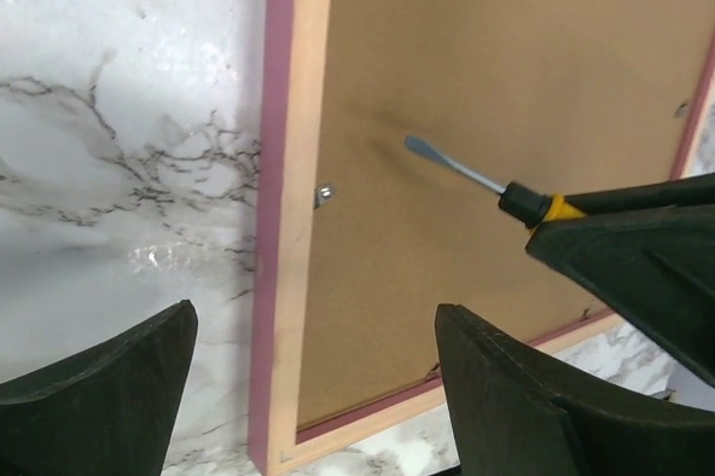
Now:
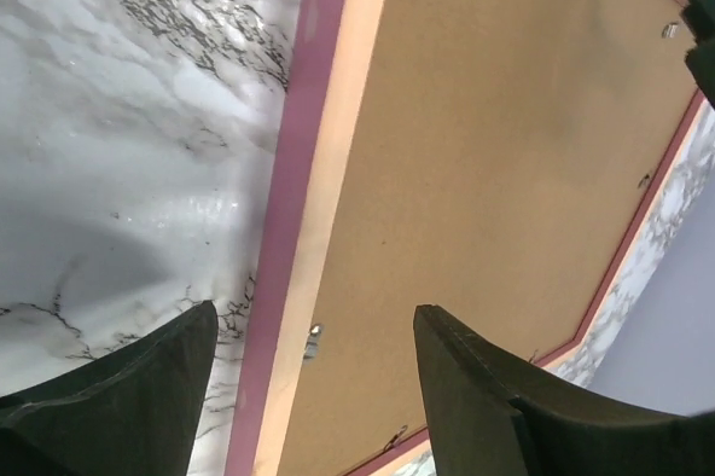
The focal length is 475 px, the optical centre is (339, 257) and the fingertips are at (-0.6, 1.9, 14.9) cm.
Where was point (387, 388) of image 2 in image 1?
[418, 293]
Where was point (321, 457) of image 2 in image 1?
[353, 365]
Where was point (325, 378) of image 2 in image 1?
[345, 257]
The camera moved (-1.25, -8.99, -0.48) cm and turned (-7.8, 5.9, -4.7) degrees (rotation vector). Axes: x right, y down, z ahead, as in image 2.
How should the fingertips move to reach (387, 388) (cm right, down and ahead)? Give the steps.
In image 1: (418, 293)
Lens distortion: small
Corrected for the turn = (418, 293) rotated by (7.8, -5.9, 4.7) degrees = (368, 232)
Disparity in y = 232 - 388 = -156 px
Pixels from centre = 232 - 257 = -25 px
Depth = (focal length * move down - pixels from centre * move ahead) / disparity = (475 * (-8.99) - (-25) * (-0.48)) / (-156) = (-4270.25 - 12) / (-156) = -4282.25 / (-156) = 27.5 cm
Right of the camera = (x - centre x) * depth / focal length = (387 - 339) * 27.5 / 475 = 2.8 cm
Down from the camera = (y - centre y) * depth / focal length = (388 - 257) * 27.5 / 475 = 7.6 cm
From the fingertips = (right, down, depth) - fingertips = (2.8, 7.6, 27.5) - (-0.6, 1.9, 14.9) = (3.4, 5.7, 12.6) cm
Would closing now pinch that exact spot? no
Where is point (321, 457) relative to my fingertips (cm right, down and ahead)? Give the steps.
In image 1: (353, 365)
Lens distortion: small
Corrected for the turn = (353, 365) rotated by (7.8, -5.9, 4.7) degrees = (298, 298)
Disparity in y = 298 - 457 = -159 px
Pixels from centre = 298 - 257 = 41 px
Depth = (focal length * move down - pixels from centre * move ahead) / disparity = (475 * (-8.99) - 41 * (-0.48)) / (-159) = (-4270.25 - (-19.68)) / (-159) = -4250.57 / (-159) = 26.7 cm
Right of the camera = (x - centre x) * depth / focal length = (321 - 339) * 26.7 / 475 = -1.0 cm
Down from the camera = (y - centre y) * depth / focal length = (457 - 257) * 26.7 / 475 = 11.2 cm
From the fingertips = (right, down, depth) - fingertips = (-1.0, 11.2, 26.7) - (-0.6, 1.9, 14.9) = (-0.4, 9.3, 11.8) cm
Would closing now pinch that exact spot? no
